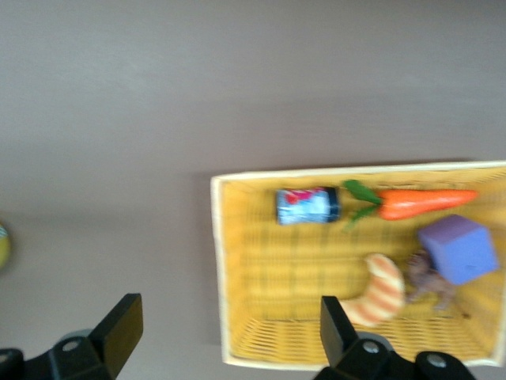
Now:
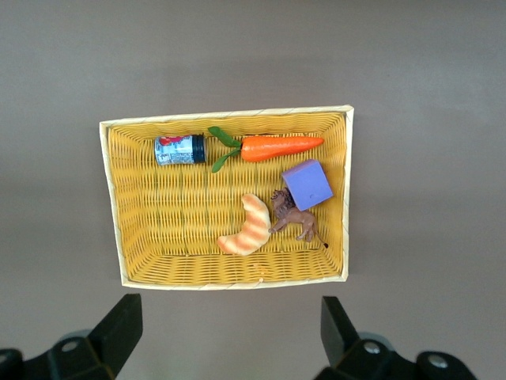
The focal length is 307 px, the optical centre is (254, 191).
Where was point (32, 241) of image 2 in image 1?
[112, 302]
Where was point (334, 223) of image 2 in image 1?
[486, 293]
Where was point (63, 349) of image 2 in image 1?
on the gripper
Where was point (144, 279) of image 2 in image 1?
[249, 355]
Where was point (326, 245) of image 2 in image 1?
[467, 316]
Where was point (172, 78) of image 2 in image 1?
[293, 115]
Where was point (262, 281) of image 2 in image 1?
hidden
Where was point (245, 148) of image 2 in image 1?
[386, 205]
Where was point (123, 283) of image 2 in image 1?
[226, 360]
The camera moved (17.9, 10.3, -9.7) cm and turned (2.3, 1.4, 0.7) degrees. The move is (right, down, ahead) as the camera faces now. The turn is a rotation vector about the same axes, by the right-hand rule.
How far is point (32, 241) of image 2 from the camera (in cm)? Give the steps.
Match in image 1: (112, 302)
Lens distortion: small
Corrected for the turn = (112, 302) rotated by (-2.3, -1.4, -0.7) degrees = (102, 319)
Shift in y = 319 - 241 = 78 px
Pixels from centre = 319 - 191 = 128 px
Depth = (focal length · move down - pixels from centre · move ahead) / shift = (307 · 10.3 - 128 · (-9.7)) / 78 = (3162.1 - (-1241.6)) / 78 = 4403.7 / 78 = 56.5 cm
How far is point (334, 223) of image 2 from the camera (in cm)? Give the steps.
Match in image 1: (486, 293)
Lens distortion: small
Corrected for the turn = (486, 293) rotated by (-2.3, -1.4, -0.7) degrees = (479, 302)
Shift in x = 479 - 334 = 145 px
Pixels from centre = 479 - 254 = 225 px
Depth = (focal length · move right - pixels from centre · move ahead) / shift = (307 · 17.9 - 225 · (-9.7)) / 145 = (5495.3 - (-2182.5)) / 145 = 7677.8 / 145 = 53.0 cm
